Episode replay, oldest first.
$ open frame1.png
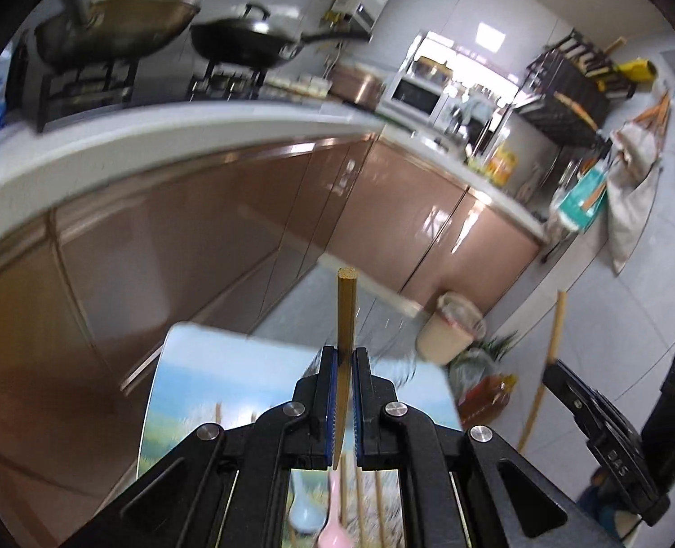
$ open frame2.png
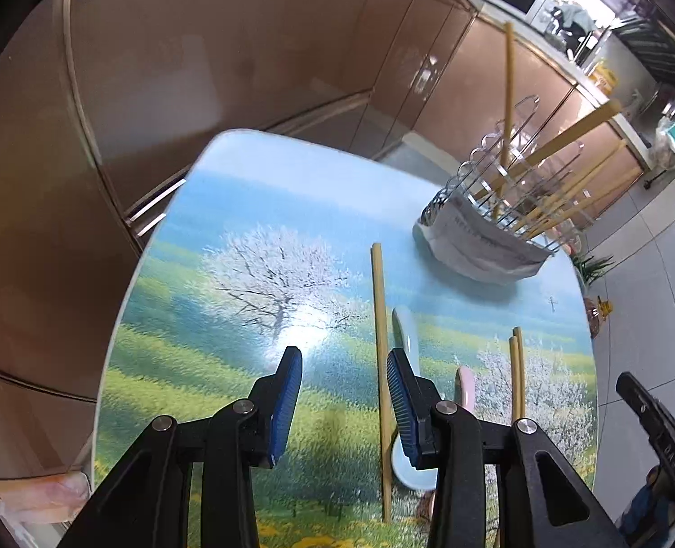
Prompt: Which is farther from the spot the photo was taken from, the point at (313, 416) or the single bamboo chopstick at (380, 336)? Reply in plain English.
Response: Comparing how far the point at (313, 416) and the single bamboo chopstick at (380, 336) are from the camera, the farther is the single bamboo chopstick at (380, 336).

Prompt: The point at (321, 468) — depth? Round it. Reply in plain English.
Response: The camera depth at the point at (321, 468) is 16 cm.

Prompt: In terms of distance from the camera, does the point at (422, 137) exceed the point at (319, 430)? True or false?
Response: True.

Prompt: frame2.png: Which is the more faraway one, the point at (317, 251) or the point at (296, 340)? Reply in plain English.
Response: Depth comparison of the point at (317, 251) and the point at (296, 340): the farther is the point at (317, 251).

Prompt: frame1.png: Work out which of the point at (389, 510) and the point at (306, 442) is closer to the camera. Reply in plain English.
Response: Of the point at (389, 510) and the point at (306, 442), the one in front from the camera's view is the point at (306, 442).

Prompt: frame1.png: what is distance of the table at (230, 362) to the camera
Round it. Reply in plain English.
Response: The z-distance from the camera to the table at (230, 362) is 43 cm.

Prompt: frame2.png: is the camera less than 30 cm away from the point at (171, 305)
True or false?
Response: True.

